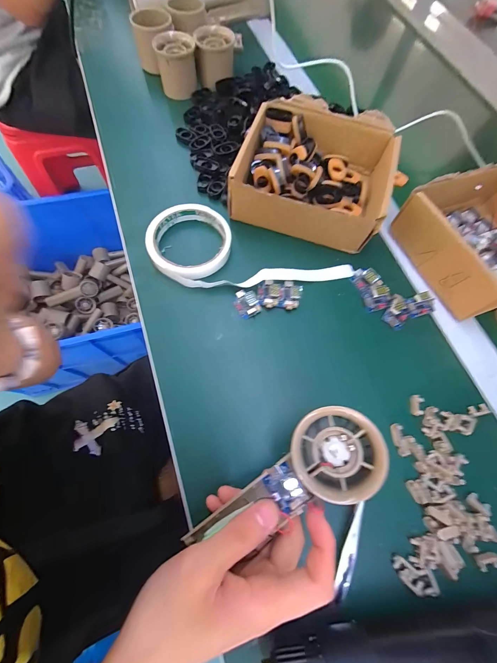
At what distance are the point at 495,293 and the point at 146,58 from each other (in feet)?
1.81

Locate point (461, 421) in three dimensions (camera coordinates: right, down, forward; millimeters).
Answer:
(202, 85, 251)

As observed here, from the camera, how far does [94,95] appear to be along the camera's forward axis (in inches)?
21.32

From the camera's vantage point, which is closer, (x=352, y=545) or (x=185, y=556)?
(x=185, y=556)

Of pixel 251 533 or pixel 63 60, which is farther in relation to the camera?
pixel 63 60

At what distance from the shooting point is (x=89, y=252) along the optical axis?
97.2cm

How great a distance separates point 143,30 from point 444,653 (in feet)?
2.29

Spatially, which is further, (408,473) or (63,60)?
(63,60)

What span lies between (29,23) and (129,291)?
24.90 inches

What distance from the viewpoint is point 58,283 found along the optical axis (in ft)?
3.00

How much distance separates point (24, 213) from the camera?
2.666ft

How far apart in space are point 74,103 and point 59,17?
153mm

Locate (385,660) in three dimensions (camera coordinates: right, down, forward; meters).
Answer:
(0.086, 0.206, 0.161)

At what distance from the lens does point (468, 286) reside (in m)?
0.27

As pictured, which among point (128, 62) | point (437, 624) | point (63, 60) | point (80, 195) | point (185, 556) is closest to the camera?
point (185, 556)

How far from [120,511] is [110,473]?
0.476 ft

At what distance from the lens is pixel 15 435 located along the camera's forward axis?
1.132 ft

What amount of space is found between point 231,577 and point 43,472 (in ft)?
1.35

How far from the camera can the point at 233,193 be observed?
0.962 feet

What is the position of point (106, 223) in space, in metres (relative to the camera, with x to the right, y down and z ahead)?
(-0.473, -0.360, 0.903)

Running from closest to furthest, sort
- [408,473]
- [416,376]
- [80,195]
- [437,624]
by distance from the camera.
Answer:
[437,624]
[408,473]
[416,376]
[80,195]

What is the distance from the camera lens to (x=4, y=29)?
22.28 inches

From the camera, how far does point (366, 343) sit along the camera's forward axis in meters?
0.28
